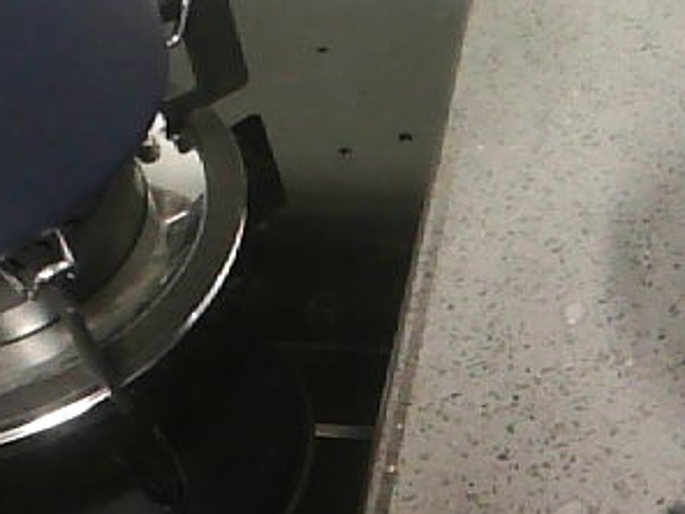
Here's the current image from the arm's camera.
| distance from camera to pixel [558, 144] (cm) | 41.1 |
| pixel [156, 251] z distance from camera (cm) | 38.9 |
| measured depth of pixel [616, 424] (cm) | 32.6 |
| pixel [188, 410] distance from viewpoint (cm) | 34.9 |
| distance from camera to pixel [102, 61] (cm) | 31.1 |
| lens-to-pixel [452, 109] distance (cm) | 43.4 |
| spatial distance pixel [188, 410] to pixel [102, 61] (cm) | 10.8 |
